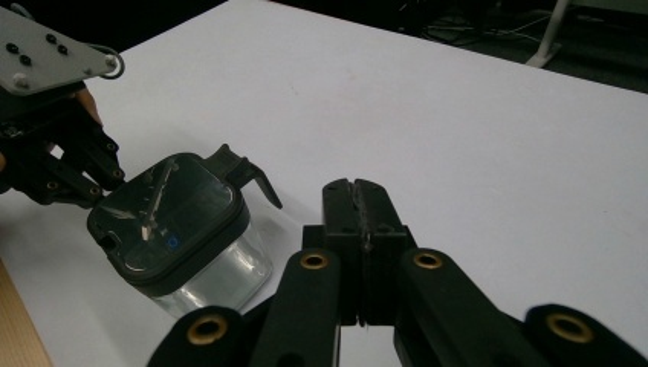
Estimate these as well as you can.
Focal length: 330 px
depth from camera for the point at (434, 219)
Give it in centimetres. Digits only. 26.3
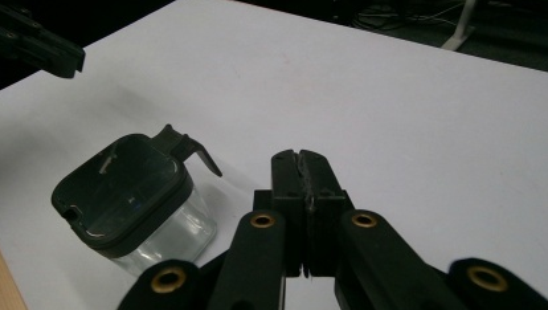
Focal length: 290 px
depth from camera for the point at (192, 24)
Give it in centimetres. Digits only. 52.9
